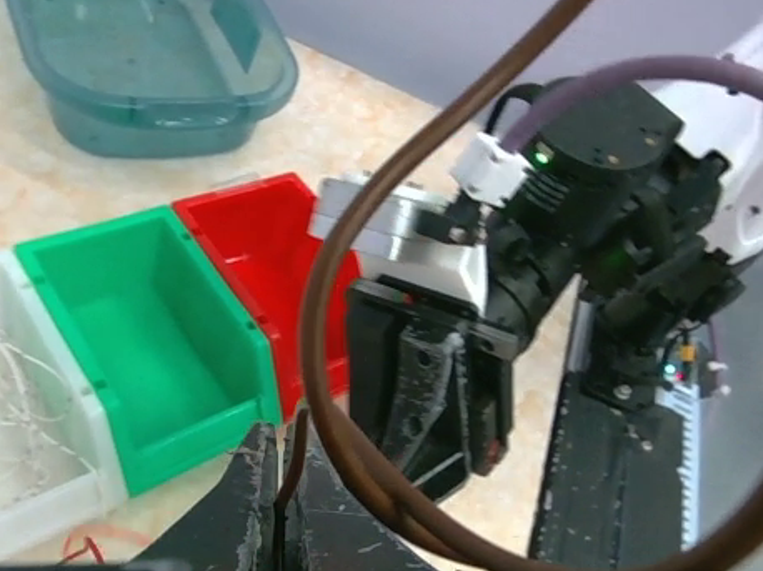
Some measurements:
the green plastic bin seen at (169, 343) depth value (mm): 562
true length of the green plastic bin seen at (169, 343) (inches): 7
